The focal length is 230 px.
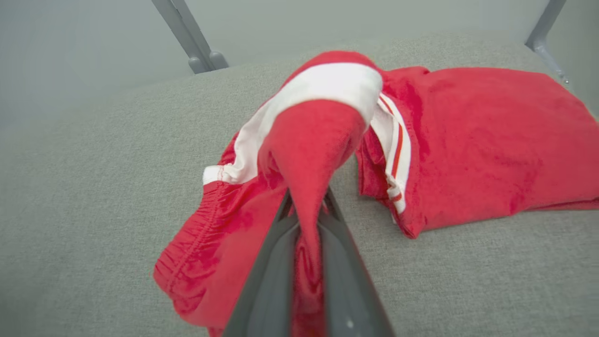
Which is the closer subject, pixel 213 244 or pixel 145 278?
pixel 213 244

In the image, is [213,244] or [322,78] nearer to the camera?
[322,78]

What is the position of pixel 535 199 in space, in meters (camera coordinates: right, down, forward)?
(0.171, 0.022, 0.161)

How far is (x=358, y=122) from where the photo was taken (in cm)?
9.4

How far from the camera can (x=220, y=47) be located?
64.3cm

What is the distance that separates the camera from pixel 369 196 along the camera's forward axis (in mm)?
188

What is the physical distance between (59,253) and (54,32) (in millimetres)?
696

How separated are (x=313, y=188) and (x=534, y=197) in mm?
184

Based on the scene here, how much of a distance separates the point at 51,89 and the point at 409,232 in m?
1.090

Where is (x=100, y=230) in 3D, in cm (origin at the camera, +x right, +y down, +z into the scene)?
(-20.6, 6.4, 23.3)

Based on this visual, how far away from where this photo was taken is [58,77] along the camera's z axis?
682 millimetres

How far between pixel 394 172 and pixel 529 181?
0.335 feet

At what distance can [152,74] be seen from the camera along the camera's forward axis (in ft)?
2.291

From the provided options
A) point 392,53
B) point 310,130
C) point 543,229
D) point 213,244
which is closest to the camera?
point 310,130

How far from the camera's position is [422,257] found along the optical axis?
0.170m

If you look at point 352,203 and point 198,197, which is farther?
point 198,197

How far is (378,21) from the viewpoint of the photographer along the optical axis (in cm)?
59.8

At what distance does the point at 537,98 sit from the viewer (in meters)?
0.196

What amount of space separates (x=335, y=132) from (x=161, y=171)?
0.785ft

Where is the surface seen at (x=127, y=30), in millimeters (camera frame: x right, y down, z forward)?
(-453, -368, 588)

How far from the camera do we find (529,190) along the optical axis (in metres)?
0.163

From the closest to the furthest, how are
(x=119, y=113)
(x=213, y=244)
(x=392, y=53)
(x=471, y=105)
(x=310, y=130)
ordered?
(x=310, y=130)
(x=213, y=244)
(x=471, y=105)
(x=392, y=53)
(x=119, y=113)

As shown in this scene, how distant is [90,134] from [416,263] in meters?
0.446
